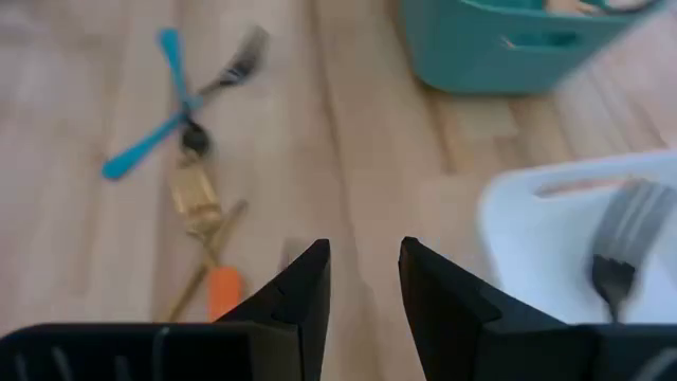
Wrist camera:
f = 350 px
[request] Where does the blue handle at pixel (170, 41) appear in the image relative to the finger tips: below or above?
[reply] The blue handle at pixel (170, 41) appears above the finger tips in the image.
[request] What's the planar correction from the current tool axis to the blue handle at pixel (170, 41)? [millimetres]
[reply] The sideways and vertical offset from the gripper's axis to the blue handle at pixel (170, 41) is 164 millimetres left and 74 millimetres up.
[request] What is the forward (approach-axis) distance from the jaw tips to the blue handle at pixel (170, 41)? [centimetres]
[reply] The blue handle at pixel (170, 41): 25.0 centimetres.
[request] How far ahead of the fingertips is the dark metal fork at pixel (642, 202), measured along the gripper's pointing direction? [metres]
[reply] The dark metal fork at pixel (642, 202): 0.069 metres.
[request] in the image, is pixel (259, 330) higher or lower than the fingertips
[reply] Pixel (259, 330) is lower in the image.
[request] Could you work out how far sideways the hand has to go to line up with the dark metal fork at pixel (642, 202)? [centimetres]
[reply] I'd say 15.0 centimetres right.
